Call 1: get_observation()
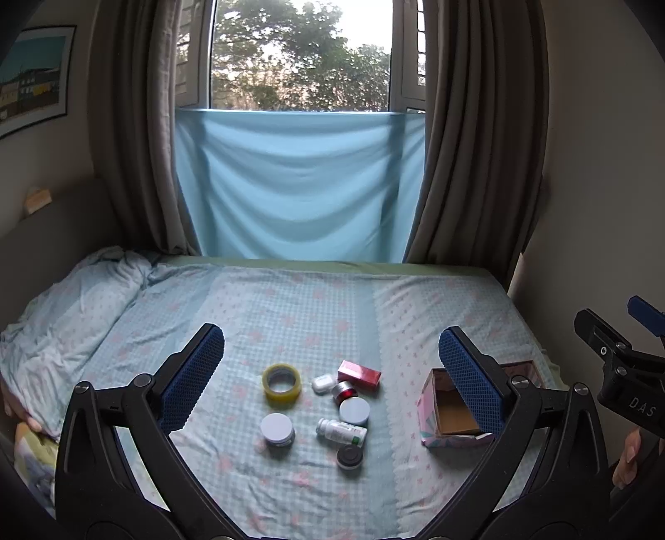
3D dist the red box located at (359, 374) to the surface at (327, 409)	13 cm
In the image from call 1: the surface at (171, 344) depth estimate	67 cm
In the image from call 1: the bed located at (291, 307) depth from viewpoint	89 cm
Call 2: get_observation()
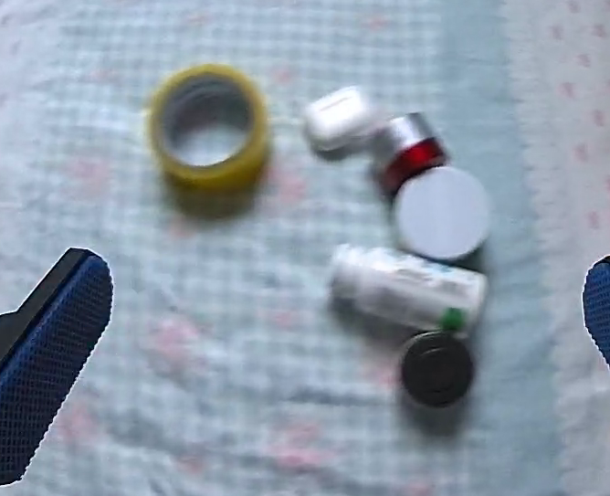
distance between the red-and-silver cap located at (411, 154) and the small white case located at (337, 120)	8 cm
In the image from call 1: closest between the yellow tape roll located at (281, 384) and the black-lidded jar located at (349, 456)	the black-lidded jar
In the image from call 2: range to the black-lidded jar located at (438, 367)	38 cm
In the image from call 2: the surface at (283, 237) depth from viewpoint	45 cm
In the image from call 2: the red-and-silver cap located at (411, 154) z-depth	42 cm
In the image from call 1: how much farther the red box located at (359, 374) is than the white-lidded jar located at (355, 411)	9 cm
